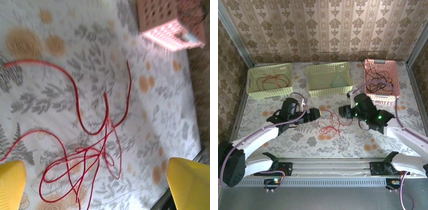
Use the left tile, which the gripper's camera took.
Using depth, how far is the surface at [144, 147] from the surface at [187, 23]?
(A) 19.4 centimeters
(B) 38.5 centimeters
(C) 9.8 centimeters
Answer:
B
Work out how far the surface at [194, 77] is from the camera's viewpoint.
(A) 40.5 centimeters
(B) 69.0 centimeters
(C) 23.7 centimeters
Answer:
B
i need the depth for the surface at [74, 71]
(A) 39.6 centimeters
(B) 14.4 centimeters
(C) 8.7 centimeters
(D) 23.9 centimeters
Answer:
D
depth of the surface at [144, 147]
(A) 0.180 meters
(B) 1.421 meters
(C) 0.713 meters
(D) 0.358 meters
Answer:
D
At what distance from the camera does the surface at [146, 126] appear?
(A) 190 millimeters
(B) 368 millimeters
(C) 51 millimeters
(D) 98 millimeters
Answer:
B
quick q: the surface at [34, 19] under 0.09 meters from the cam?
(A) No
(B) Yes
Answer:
A
